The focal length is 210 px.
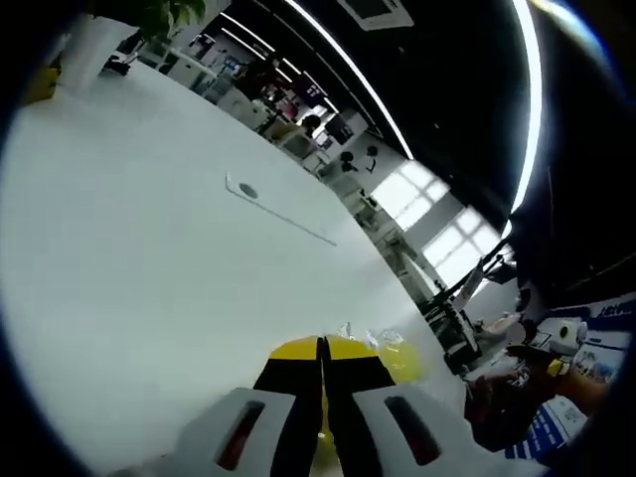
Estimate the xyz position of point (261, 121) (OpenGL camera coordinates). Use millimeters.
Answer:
(-865, 1680, -2609)

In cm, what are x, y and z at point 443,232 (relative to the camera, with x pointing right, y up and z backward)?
(290.4, 15.9, -443.8)

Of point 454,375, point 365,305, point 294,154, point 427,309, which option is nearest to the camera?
point 365,305

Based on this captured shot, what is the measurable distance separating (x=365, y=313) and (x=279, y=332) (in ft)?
0.696

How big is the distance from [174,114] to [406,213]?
5411 mm

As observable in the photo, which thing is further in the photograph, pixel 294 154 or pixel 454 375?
pixel 294 154

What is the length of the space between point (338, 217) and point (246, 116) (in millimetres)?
2378

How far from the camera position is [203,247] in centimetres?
18.1

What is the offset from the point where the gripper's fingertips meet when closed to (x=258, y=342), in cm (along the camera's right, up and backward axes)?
(-5.1, -3.7, -3.2)

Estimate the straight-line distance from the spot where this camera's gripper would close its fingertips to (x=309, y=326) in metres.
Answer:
0.109

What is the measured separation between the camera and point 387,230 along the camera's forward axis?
16.386ft

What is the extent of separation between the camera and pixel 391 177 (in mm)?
5648

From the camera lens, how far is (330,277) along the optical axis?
1.166ft

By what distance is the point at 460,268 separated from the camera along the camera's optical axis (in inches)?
156.38

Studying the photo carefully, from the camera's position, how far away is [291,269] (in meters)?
0.280

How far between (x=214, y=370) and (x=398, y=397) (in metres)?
0.120

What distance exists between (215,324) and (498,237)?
17.667 feet

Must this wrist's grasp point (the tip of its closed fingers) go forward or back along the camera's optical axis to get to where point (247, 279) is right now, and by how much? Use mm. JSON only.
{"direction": "forward", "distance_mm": 78}

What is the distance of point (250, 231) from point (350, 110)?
7.026 meters

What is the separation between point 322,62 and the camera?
3.992m

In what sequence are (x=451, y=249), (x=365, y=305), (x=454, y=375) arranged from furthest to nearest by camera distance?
(x=451, y=249) > (x=454, y=375) > (x=365, y=305)

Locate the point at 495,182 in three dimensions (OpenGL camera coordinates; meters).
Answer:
(3.246, 1.055, -2.845)

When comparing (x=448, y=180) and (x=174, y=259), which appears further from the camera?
(x=448, y=180)

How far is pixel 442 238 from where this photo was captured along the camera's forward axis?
14.436 feet

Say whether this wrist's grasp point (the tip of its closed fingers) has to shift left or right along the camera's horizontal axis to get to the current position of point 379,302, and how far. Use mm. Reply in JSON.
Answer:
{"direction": "right", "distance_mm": 131}

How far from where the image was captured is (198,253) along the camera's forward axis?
17.1cm

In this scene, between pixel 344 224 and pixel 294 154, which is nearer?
pixel 344 224
